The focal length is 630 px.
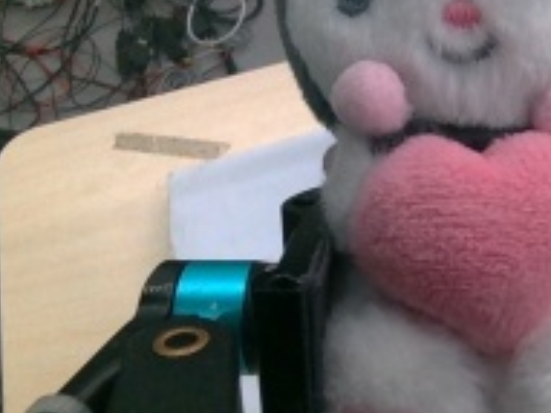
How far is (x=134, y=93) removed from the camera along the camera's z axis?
4.175 ft

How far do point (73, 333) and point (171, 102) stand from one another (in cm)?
14.9

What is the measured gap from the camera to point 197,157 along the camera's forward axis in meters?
0.38

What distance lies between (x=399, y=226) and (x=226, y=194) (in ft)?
0.94

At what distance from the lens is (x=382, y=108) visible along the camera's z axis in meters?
0.07

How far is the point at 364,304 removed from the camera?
6.3 cm

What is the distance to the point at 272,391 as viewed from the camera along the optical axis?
7.1 centimetres

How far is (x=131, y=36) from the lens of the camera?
1320 mm

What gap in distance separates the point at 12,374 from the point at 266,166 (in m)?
0.16

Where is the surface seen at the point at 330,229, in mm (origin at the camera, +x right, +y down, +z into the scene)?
(6, 3, 70)

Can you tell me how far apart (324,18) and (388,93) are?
0.48 inches

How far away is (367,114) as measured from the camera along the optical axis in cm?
6.5

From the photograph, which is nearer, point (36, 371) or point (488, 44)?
point (488, 44)

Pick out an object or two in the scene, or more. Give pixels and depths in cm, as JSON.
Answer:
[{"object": "pink heart", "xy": [483, 192], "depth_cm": 5.5}]

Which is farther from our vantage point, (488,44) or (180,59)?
(180,59)

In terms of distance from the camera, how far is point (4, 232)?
37.9cm

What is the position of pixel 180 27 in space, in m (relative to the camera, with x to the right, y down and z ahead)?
(-0.183, -0.361, 1.326)

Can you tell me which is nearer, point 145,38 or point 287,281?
point 287,281
